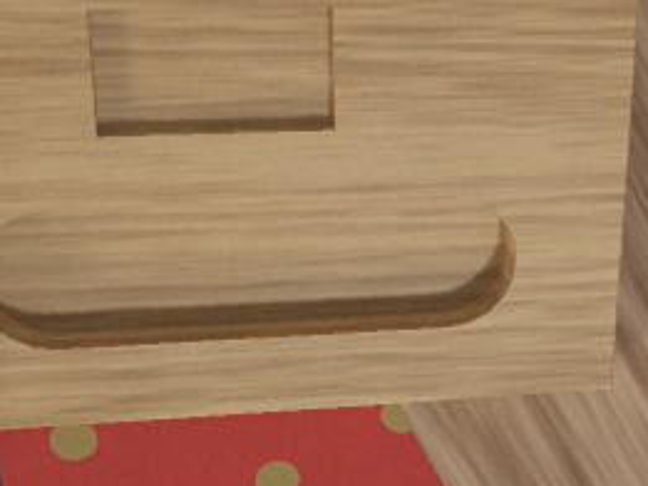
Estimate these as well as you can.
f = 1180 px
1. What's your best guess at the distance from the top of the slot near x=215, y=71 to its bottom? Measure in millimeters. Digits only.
4
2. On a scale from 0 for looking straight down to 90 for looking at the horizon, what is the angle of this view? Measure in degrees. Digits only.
21
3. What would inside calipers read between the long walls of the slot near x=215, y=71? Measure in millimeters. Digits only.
23
